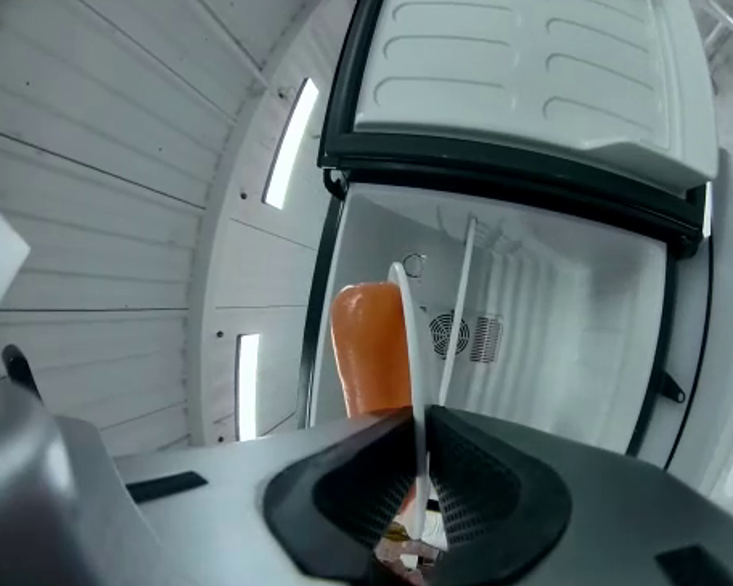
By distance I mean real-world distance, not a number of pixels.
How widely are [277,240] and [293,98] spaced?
4.705 feet

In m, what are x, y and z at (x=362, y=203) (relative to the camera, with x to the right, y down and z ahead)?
(-0.008, -0.115, 0.305)

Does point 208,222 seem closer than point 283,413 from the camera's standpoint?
Yes

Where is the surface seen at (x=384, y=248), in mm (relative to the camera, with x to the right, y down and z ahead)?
(31, -79, 420)

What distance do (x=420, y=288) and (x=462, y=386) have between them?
8.28 inches

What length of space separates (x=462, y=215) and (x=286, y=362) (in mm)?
3038

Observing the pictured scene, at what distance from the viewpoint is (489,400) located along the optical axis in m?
0.407

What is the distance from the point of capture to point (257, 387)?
248.4 cm

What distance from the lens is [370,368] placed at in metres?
0.122

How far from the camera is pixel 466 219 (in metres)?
0.289

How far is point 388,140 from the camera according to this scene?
21.4 centimetres

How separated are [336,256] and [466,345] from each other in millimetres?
298

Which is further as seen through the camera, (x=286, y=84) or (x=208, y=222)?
(x=286, y=84)

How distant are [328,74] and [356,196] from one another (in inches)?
130.03

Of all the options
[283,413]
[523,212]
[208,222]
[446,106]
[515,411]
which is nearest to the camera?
[446,106]

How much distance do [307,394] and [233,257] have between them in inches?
80.80

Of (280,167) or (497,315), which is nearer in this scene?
(497,315)

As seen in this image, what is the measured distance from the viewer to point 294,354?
310.4 cm

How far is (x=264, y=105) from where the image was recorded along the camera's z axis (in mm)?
1624

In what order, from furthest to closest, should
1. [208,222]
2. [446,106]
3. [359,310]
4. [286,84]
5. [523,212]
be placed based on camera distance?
[286,84]
[208,222]
[523,212]
[446,106]
[359,310]

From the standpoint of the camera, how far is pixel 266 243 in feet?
7.688

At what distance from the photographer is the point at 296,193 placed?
2.582 metres

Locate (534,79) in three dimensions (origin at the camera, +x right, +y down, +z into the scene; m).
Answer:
(0.147, -0.210, 0.148)
